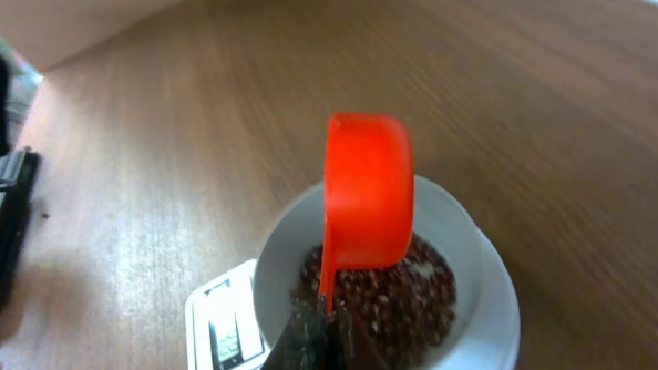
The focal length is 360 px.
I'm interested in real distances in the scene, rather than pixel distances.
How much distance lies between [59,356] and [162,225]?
0.139 meters

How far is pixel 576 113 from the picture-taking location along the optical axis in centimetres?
30.6

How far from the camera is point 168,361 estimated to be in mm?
277

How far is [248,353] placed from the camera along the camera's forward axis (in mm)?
239

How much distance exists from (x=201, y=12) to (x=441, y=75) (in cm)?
55.5

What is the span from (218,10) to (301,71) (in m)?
0.346

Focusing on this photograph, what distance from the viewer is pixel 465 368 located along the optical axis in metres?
0.181

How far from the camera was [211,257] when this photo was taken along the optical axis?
328mm

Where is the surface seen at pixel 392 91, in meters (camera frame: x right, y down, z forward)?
(0.070, -0.103, 0.396)

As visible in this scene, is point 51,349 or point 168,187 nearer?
point 51,349

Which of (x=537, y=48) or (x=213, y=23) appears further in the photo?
(x=213, y=23)

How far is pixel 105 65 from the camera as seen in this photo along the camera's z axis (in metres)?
0.702

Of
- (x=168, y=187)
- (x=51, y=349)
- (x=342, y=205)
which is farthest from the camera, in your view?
(x=168, y=187)

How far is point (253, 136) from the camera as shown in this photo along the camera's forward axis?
1.377 feet

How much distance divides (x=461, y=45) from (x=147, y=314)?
0.423 metres

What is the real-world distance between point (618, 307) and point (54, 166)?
2.154 feet

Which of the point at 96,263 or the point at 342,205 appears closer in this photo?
the point at 342,205

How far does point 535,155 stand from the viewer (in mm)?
292

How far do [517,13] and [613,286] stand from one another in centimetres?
33.1

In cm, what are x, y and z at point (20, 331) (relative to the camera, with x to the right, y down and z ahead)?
(-29.6, 14.1, 34.3)

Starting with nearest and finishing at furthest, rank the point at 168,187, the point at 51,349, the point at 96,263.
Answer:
the point at 51,349 < the point at 96,263 < the point at 168,187

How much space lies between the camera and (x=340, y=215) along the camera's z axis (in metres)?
0.100

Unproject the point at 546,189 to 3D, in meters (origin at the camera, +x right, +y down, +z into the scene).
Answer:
(0.166, 0.004, 0.271)
